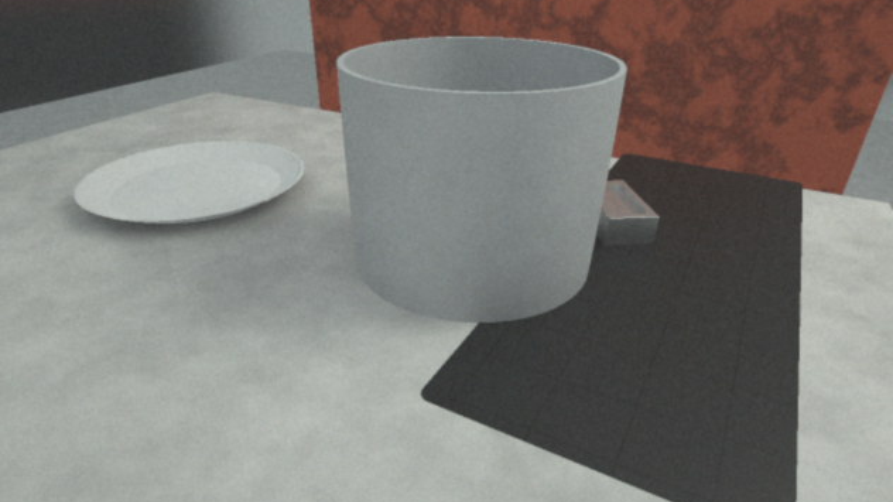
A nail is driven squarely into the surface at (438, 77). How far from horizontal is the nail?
about 0 degrees
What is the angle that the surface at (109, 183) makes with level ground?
about 26 degrees
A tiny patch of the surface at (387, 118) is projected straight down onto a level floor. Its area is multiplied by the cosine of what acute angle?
about 90 degrees
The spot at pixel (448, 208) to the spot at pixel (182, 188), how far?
about 39 centimeters
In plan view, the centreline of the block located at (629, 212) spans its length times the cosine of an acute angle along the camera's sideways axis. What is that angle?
about 84 degrees
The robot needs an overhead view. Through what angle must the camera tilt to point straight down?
about 61 degrees
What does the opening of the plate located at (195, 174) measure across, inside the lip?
about 23 centimeters
